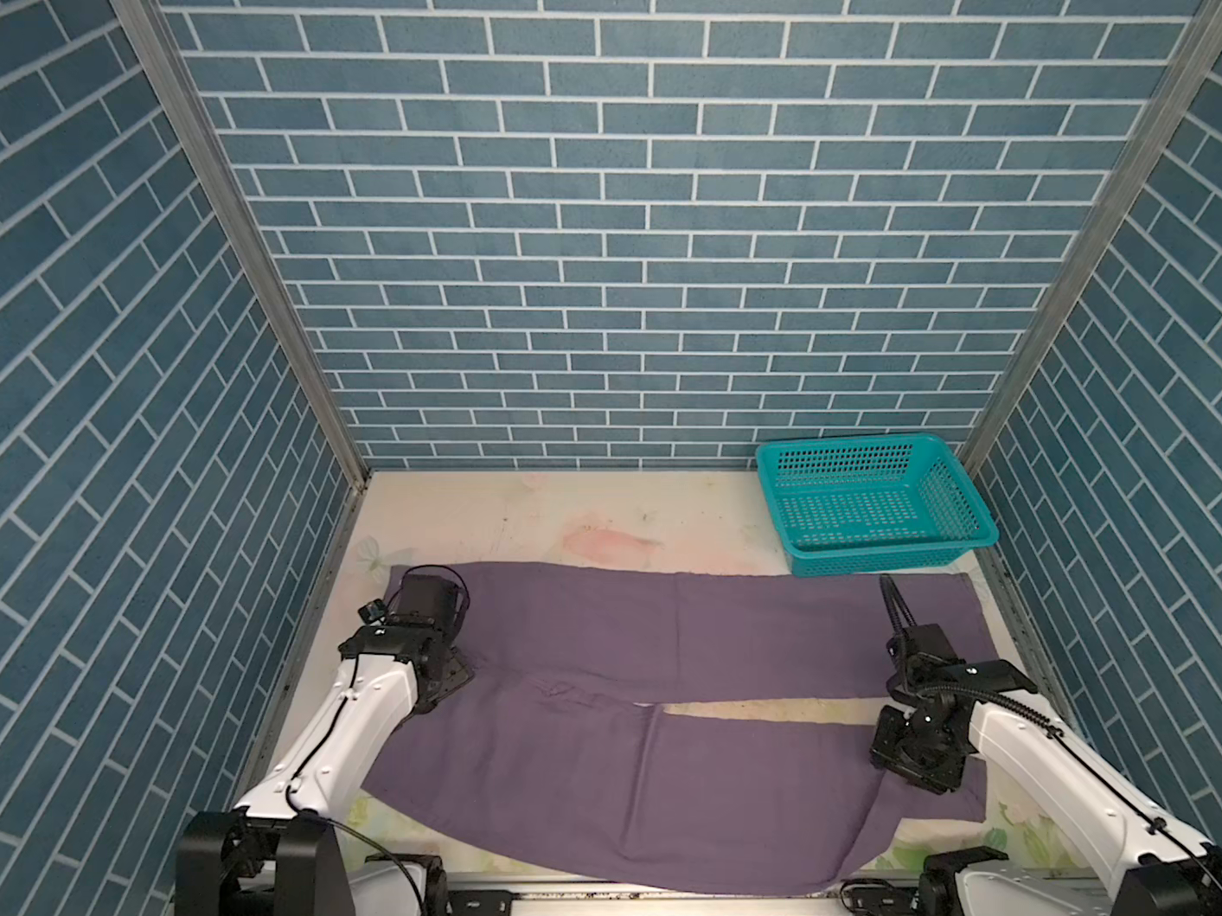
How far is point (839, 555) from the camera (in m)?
1.018
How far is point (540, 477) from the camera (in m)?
1.241
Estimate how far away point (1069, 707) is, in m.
0.986
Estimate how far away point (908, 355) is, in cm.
107.6
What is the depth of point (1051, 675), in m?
1.025
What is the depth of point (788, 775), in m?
0.875
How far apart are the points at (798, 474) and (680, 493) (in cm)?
22.4
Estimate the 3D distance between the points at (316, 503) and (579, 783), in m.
0.682
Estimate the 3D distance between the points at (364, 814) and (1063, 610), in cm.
106.7
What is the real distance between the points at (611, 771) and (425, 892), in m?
0.278
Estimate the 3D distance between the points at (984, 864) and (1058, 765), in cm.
21.3
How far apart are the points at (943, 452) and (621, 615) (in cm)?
64.4
